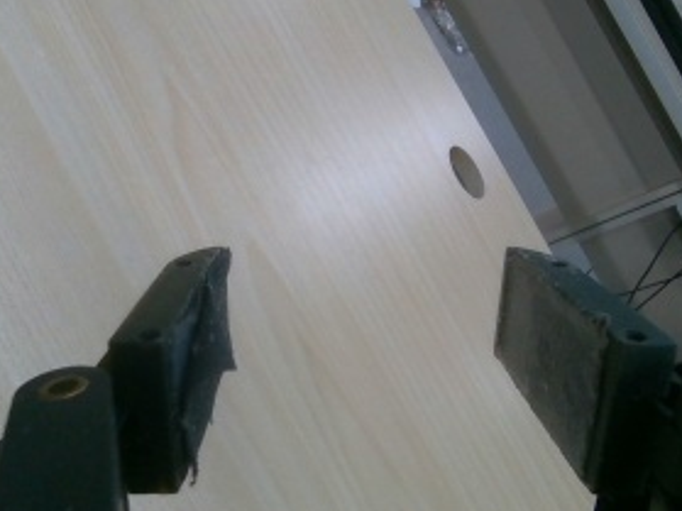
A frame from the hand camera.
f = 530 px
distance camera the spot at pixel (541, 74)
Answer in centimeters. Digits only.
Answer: 116.0
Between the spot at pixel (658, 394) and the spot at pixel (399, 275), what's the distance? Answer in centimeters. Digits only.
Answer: 26.3
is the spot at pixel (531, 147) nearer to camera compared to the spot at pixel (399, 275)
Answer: No
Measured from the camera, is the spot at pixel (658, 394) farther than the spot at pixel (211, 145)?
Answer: No
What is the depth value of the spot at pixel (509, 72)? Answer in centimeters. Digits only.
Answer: 120.6
